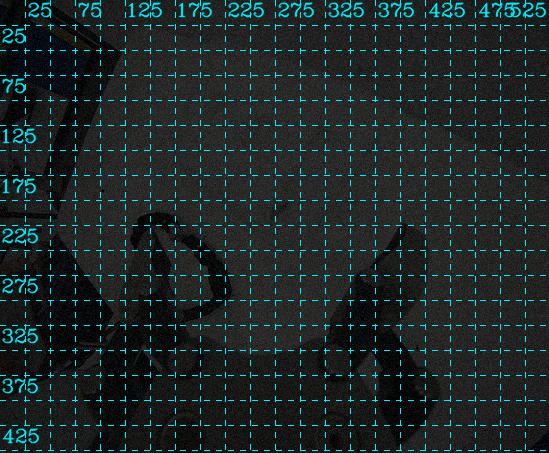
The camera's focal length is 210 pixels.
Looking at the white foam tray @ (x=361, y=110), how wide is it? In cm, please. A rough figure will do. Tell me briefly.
Close to 21 cm.
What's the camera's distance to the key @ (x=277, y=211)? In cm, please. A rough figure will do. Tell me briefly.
I'd say 28 cm.
